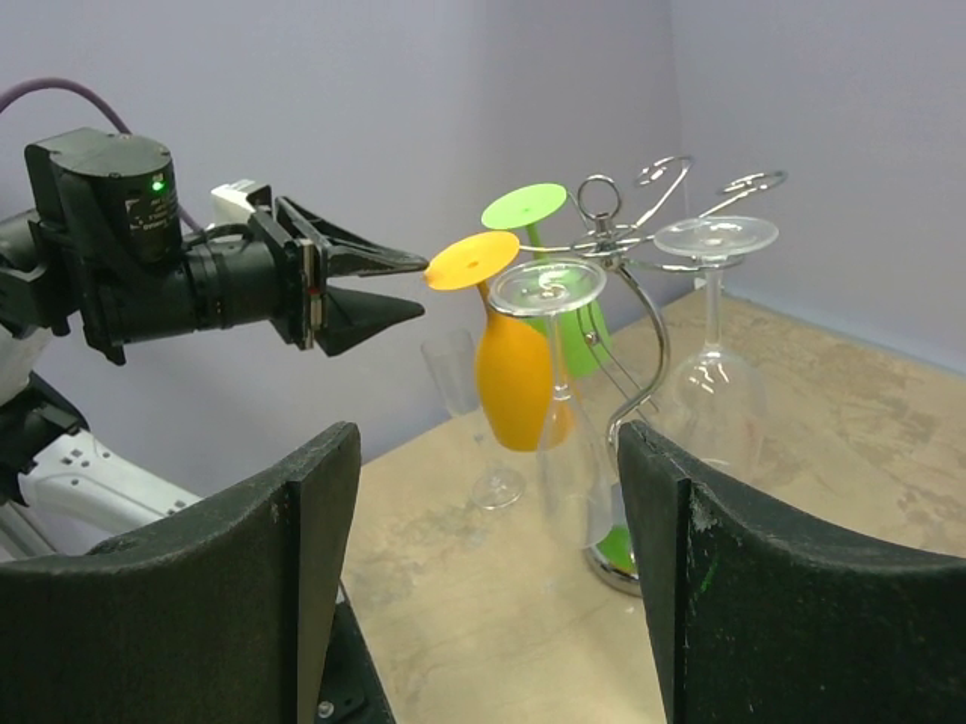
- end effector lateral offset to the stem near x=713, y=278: 129 mm to the right
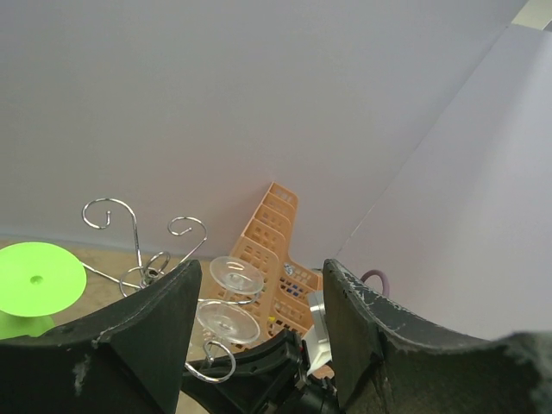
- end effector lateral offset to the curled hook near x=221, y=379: 49 mm to the left
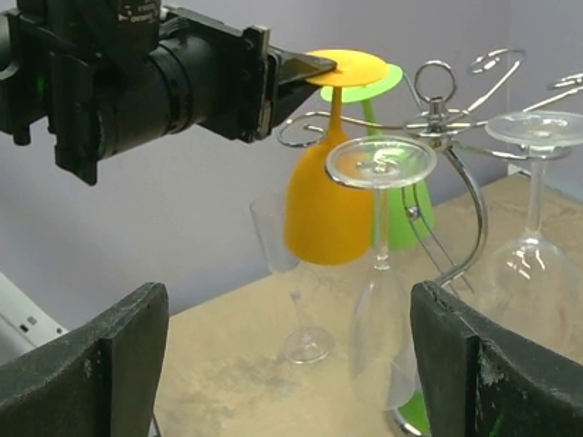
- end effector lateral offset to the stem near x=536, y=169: 155 mm to the right
